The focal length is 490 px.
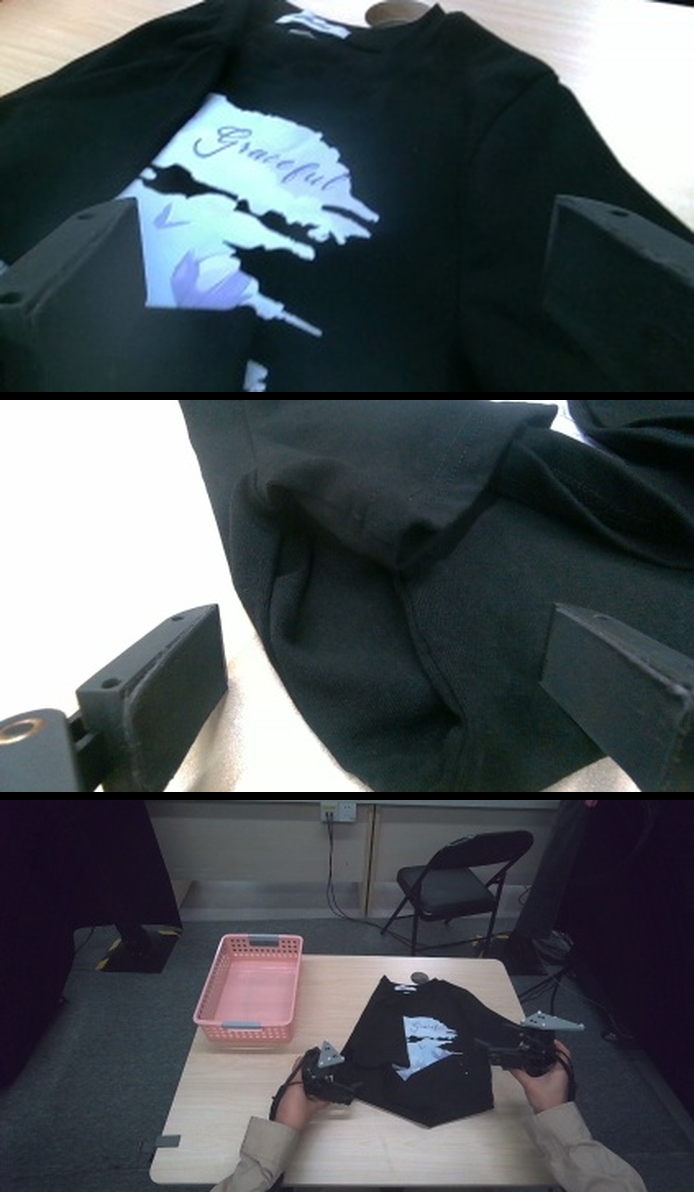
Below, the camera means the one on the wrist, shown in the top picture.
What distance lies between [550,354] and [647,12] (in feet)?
0.92

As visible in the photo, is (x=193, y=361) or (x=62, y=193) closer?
(x=193, y=361)

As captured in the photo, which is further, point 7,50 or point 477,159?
point 7,50

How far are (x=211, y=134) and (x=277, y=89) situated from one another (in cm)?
5.1

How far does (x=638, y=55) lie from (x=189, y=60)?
276 mm

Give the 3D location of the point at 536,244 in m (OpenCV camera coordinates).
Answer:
(0.078, 0.020, 0.213)

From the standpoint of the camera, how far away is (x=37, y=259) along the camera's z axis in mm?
71

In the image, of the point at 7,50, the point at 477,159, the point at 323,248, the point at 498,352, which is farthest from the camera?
the point at 7,50

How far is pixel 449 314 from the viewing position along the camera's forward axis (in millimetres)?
191

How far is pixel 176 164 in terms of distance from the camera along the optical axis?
25.3 cm

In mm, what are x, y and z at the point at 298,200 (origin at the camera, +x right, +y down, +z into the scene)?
(-24, 2, 236)

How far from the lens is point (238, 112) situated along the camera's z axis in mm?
279

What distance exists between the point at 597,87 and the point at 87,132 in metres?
0.29

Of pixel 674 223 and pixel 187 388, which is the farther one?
pixel 674 223

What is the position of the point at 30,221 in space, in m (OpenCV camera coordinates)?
(-0.146, 0.012, 0.213)

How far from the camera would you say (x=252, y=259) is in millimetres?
214

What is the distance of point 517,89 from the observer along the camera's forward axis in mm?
252

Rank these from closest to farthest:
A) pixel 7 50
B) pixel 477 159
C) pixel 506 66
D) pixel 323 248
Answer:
pixel 323 248, pixel 477 159, pixel 506 66, pixel 7 50

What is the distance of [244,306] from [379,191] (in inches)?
3.33

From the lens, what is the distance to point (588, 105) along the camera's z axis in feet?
0.94

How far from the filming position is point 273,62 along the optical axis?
12.15 inches

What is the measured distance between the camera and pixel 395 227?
0.734 ft
